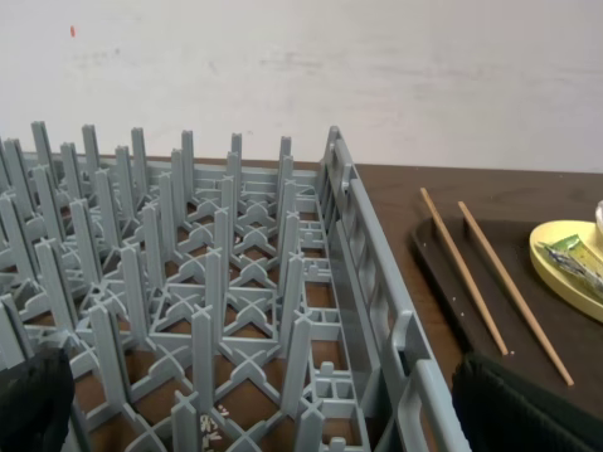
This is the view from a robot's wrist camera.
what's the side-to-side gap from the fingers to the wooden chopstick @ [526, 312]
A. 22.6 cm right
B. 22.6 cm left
A.
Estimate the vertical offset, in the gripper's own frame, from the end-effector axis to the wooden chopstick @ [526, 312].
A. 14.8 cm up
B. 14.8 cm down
B.
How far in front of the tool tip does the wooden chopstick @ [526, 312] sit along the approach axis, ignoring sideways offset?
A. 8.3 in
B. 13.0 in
A.
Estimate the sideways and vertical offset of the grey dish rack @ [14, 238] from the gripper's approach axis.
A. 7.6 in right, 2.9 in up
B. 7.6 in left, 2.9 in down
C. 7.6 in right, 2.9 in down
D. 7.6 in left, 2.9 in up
B.
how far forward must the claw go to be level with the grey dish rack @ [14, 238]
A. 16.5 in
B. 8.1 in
B.
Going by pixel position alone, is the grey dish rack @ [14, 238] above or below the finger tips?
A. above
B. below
A.
